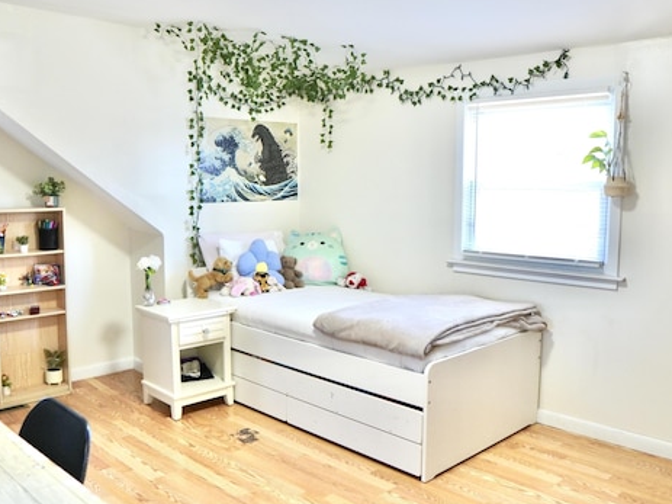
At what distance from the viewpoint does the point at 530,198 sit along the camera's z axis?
369 centimetres

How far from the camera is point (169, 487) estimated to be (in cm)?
295

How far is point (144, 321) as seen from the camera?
3937 millimetres

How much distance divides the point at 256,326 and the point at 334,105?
1.77 m

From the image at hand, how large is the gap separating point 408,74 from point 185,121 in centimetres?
147

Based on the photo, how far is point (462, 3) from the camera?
9.26ft

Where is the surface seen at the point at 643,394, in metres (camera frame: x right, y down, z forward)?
(1.57, 0.73, 3.29)

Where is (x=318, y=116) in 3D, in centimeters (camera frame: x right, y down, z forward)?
(-13, -99, 484)

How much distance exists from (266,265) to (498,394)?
1.74 m

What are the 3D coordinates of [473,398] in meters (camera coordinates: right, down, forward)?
(0.68, 0.73, 3.22)

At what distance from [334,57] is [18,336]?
2.60 meters

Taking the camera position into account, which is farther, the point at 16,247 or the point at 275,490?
the point at 16,247

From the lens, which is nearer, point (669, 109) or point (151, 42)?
point (669, 109)

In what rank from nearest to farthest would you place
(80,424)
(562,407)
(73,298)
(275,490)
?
(80,424) → (275,490) → (562,407) → (73,298)

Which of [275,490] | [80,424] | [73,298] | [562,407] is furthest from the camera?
[73,298]

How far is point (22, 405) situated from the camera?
3959 mm

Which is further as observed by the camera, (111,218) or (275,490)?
(111,218)

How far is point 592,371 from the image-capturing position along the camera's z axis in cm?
347

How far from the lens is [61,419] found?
1797 millimetres

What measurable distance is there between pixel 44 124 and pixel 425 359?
2.40 m

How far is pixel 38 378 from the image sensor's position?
4189 mm

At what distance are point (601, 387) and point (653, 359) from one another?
1.06 ft

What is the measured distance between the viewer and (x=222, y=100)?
4445mm
